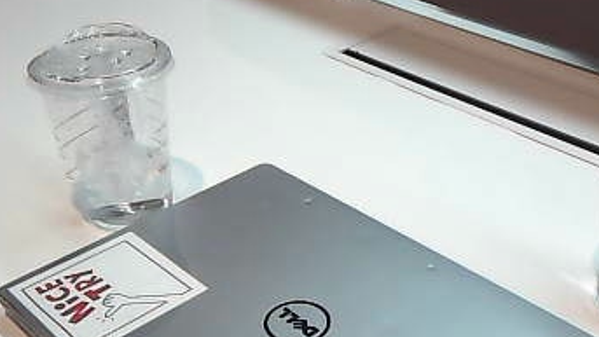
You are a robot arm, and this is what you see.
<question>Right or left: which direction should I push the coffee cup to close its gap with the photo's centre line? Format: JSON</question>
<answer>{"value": "right"}</answer>
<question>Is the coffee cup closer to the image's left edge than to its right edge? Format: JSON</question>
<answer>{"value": "yes"}</answer>
